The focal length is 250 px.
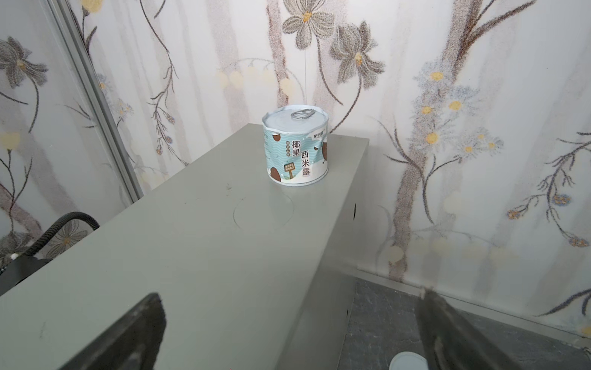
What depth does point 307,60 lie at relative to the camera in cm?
45.5

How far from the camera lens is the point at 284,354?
6.29 inches

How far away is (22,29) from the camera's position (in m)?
0.527

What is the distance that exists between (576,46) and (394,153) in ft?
0.863

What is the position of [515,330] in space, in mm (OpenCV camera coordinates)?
(411, 253, 510)

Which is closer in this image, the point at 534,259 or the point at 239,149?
the point at 239,149

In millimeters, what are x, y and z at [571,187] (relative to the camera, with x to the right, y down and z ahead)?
(432, 3, 410)

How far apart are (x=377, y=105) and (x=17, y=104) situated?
2.567ft

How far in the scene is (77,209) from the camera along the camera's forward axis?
716mm

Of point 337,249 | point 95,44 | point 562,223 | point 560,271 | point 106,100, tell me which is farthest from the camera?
point 106,100

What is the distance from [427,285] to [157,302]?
2.083 feet

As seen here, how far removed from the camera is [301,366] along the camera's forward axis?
20.3cm

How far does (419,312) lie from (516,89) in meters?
0.426

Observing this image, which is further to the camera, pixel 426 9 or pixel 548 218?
pixel 548 218

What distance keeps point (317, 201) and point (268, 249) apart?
0.242 ft

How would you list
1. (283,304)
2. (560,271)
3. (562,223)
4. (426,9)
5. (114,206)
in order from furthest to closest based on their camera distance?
1. (114,206)
2. (560,271)
3. (562,223)
4. (426,9)
5. (283,304)

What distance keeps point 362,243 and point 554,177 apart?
352 mm

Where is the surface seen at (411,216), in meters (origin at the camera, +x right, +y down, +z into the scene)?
(0.239, 0.058, 0.538)

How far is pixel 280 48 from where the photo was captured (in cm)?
46.2

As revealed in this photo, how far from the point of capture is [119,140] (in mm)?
755

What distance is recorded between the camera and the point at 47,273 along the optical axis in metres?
0.209

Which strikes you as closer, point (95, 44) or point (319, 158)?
point (319, 158)

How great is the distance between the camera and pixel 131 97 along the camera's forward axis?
2.158ft
